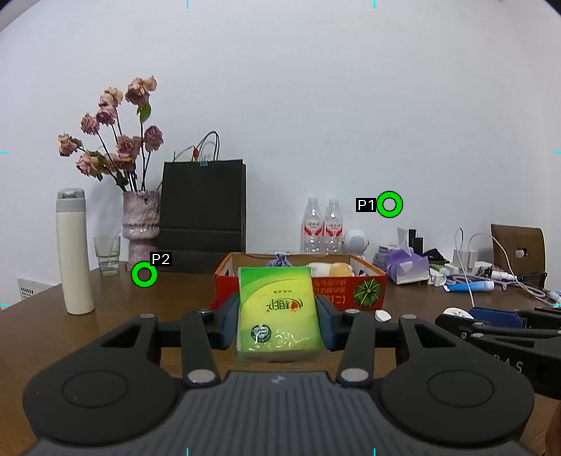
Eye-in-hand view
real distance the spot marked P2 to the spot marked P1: 0.81 metres
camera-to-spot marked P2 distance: 0.67 metres
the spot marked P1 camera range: 0.84 metres
